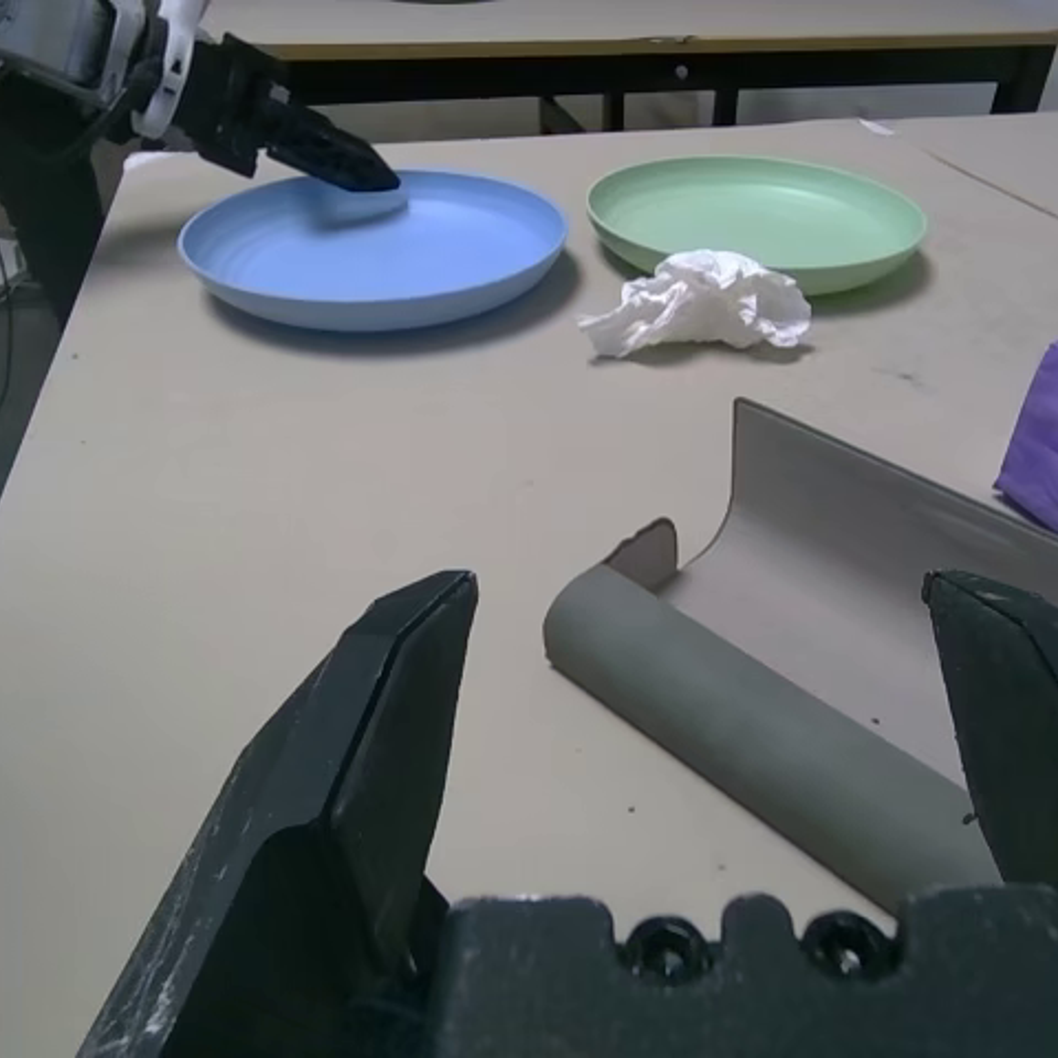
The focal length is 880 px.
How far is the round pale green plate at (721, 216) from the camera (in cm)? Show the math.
Actual size ~ 18.8 cm
Edge pixels: (588, 198), (918, 243)
Apparent size = sqrt((918 - 588)**2 + (243 - 198)**2) = 333 px
Distance from the camera = focal length * actual size / apparent size = 880 * 18.8 / 333 = 49.7 cm
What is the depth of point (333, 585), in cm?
26.3
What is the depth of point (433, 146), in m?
0.66
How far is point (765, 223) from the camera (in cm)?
53.2
